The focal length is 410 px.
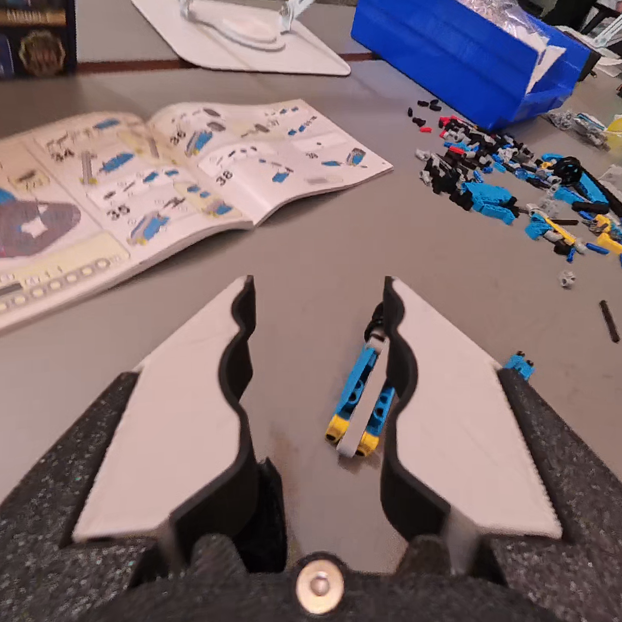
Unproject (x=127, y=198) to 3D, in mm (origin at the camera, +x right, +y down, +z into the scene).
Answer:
(-108, -67, 252)

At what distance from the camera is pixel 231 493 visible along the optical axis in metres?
0.069

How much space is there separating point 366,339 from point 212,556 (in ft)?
0.617

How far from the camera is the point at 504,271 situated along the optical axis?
34.5 centimetres

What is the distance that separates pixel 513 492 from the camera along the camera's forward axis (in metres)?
0.065

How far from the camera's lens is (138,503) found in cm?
6.5

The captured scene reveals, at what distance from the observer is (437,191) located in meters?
0.396

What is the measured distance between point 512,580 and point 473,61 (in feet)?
1.978

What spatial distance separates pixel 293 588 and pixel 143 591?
18 mm

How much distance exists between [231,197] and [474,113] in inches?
16.19

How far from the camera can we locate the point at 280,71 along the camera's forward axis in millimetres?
463

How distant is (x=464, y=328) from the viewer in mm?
286

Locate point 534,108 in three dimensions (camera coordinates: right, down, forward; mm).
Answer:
(299, -268, 543)

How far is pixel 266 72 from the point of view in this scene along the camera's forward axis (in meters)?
0.458

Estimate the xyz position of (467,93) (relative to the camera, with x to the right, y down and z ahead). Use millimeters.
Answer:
(207, -284, 538)

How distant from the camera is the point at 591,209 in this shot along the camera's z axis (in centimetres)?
46.1
